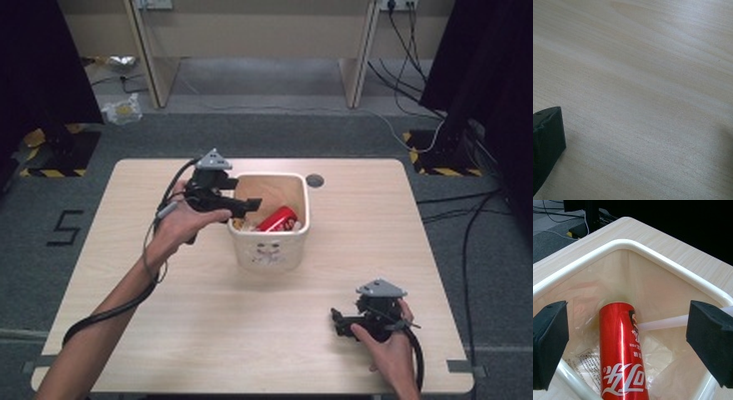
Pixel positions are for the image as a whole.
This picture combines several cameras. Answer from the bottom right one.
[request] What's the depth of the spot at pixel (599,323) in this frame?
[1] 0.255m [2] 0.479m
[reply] 1
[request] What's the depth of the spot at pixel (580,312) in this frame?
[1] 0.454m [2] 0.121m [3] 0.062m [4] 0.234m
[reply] 4
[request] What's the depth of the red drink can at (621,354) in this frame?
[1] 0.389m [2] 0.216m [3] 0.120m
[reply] 2
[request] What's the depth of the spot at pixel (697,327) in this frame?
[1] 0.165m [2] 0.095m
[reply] 2
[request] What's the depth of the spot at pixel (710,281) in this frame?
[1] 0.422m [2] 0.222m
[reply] 1
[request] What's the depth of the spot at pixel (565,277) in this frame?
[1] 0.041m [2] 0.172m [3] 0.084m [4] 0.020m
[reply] 2
